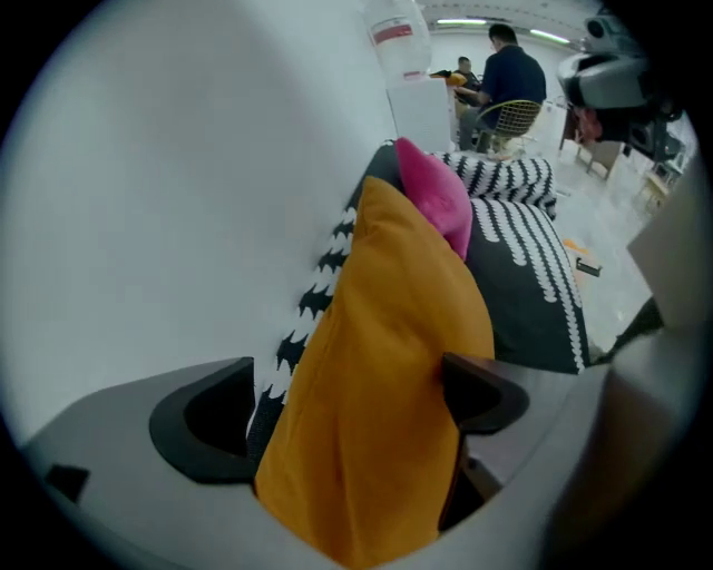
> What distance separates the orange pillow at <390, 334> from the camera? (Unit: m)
0.106 m.
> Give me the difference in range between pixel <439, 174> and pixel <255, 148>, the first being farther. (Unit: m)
0.197 m.
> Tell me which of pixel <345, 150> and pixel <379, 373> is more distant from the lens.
Pixel <345, 150>.
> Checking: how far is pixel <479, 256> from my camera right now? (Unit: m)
0.419 m.
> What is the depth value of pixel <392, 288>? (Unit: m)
0.119 m.
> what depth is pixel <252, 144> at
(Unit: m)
0.124 m.
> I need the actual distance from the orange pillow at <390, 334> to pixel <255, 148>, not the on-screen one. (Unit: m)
0.208 m.
